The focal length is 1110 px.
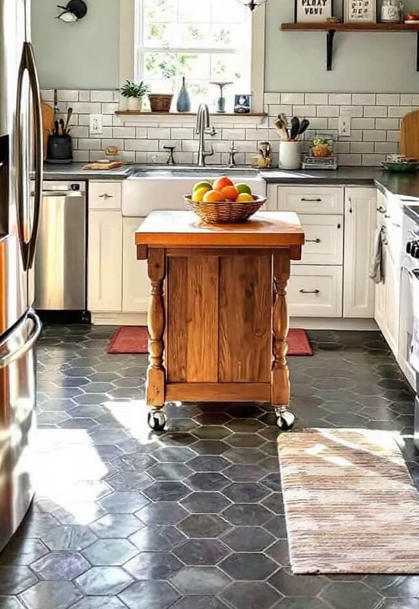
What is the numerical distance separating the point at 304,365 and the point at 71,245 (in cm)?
180

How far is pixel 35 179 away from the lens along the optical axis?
404 centimetres

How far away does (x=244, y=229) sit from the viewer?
487 cm

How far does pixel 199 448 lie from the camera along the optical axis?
15.7 ft

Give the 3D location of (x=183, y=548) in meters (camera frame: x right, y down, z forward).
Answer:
(-0.08, 0.81, 3.73)

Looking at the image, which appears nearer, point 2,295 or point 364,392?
point 2,295

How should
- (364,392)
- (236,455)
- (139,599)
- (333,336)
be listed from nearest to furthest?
(139,599) < (236,455) < (364,392) < (333,336)

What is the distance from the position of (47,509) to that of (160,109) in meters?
4.04

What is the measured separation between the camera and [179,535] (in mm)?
3840

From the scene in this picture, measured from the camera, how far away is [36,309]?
710cm

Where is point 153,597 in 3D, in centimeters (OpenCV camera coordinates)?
(-17, 88, 338)

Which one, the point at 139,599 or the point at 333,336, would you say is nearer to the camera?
the point at 139,599

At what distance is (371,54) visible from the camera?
7.50 metres

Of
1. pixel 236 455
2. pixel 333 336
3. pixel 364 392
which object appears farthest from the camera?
pixel 333 336

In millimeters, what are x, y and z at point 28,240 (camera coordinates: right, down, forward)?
(-643, -230, 3949)

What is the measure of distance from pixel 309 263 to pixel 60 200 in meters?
1.61

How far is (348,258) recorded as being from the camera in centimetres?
693

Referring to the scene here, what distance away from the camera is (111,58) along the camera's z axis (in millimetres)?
7605

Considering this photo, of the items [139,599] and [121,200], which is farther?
[121,200]

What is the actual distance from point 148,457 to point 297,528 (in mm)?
959

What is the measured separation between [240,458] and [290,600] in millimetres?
1310

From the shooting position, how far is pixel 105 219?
7.00 meters

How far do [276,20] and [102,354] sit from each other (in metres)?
2.72
